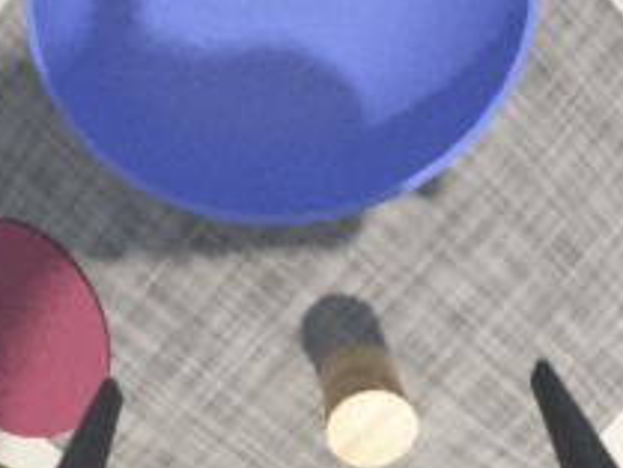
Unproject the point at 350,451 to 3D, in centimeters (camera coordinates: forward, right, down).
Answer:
(16.3, 1.2, 7.3)

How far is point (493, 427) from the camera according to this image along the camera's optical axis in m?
0.209

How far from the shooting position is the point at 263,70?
0.178 metres

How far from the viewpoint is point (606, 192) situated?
192 millimetres

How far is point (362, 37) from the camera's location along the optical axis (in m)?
0.176

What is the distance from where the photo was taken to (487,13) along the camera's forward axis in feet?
0.505

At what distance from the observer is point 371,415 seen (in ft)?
0.526

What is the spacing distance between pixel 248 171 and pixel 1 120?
0.110 meters

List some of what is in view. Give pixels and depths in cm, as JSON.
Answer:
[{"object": "cylinder", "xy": [365, 406], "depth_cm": 16.0}, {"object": "coaster", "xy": [13, 326], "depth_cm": 19.2}]

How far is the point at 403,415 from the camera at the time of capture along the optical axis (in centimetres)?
16.1

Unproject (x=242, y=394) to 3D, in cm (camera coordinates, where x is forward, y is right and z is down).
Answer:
(20.3, -2.8, 6.5)

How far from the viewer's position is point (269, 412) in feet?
0.672
